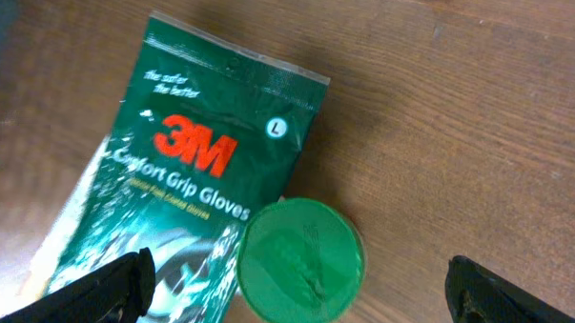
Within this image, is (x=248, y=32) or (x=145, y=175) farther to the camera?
(x=248, y=32)

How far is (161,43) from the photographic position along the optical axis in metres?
0.228

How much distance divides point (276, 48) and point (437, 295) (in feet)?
0.809

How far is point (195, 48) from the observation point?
225mm

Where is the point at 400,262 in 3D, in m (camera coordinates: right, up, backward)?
(0.081, -0.072, -0.221)

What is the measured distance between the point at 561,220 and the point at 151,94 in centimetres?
29.8

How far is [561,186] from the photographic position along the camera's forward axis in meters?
0.206

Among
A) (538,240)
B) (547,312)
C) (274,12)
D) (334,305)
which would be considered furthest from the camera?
(274,12)

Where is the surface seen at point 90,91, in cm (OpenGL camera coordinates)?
(-22.1, 7.8, -34.6)

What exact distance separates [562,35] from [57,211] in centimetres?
47.4

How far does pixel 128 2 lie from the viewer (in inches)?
14.51

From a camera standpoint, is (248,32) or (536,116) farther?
(248,32)

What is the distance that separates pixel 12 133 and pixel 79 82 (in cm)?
10.0

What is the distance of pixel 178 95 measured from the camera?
22.8cm

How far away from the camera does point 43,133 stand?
1.142 ft

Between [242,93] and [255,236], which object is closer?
[255,236]

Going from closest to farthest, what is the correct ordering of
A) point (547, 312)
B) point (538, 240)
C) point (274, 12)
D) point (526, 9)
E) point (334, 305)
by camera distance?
point (547, 312), point (334, 305), point (538, 240), point (526, 9), point (274, 12)

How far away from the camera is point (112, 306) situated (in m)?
0.081

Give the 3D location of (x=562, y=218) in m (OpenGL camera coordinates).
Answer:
(0.183, -0.038, -0.202)

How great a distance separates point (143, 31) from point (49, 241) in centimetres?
23.5

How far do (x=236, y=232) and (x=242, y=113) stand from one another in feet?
0.272

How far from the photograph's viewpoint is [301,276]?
155mm

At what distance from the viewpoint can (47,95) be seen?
0.363 m
